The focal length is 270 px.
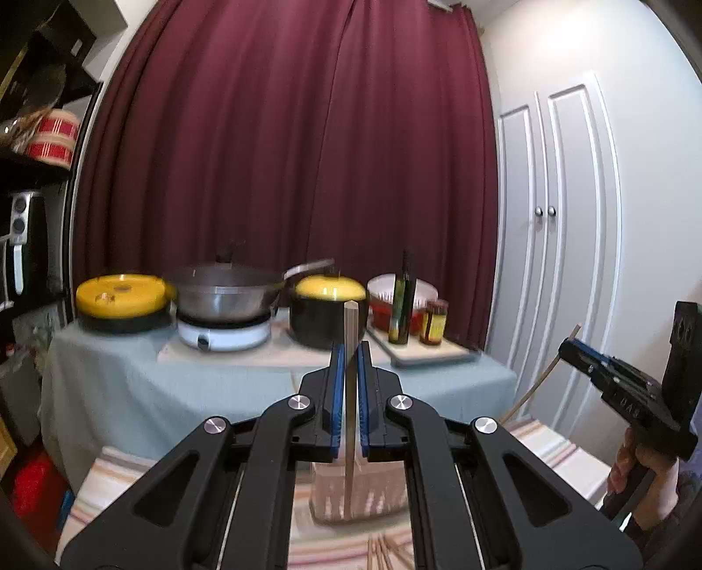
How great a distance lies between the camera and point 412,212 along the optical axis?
1.05 m

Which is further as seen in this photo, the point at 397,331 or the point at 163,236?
the point at 163,236

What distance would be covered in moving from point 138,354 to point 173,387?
11.6 centimetres

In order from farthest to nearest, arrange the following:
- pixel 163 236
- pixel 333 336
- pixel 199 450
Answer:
pixel 163 236 > pixel 333 336 > pixel 199 450

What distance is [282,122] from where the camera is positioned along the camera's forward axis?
864mm

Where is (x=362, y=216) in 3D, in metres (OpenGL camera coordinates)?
(0.041, 0.255, -1.002)

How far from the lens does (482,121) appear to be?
35.74 inches

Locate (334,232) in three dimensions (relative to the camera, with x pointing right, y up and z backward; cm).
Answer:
(-6.0, 19.2, -98.5)

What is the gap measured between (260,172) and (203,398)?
75.9cm

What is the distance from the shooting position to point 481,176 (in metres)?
0.94

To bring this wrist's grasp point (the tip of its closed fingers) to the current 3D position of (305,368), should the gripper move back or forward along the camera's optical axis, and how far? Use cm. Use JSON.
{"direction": "forward", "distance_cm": 46.0}

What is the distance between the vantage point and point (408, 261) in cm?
70.1

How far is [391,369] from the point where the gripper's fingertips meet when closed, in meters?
0.55

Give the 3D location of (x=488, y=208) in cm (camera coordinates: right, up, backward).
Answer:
(56.0, 31.0, -97.1)

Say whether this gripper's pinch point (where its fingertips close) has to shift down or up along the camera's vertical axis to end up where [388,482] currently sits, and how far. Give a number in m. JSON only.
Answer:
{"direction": "down", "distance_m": 0.223}

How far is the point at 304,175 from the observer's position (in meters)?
0.95

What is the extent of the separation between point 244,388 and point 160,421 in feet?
0.71

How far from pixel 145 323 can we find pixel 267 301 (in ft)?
1.06

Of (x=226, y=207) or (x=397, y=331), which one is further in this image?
(x=226, y=207)

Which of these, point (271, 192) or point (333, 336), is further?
point (271, 192)

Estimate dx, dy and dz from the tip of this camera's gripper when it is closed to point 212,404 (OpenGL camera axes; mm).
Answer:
(-275, -204, -319)

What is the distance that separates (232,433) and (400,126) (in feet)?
3.86

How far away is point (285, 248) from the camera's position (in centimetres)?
101.5

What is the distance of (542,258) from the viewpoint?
34.27 inches

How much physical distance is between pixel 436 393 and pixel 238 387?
444 mm

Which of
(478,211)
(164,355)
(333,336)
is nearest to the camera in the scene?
(164,355)

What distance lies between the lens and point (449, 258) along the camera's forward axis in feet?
3.60
